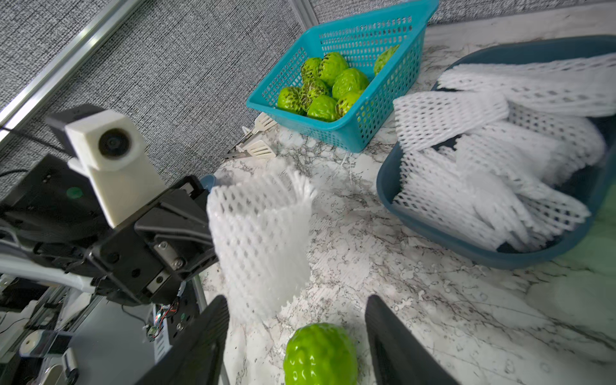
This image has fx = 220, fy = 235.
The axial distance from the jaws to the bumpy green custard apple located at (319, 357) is 5 cm.
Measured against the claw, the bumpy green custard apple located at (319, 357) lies right.
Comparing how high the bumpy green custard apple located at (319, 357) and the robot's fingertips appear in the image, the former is lower.
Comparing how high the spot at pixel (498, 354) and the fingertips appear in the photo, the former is lower.
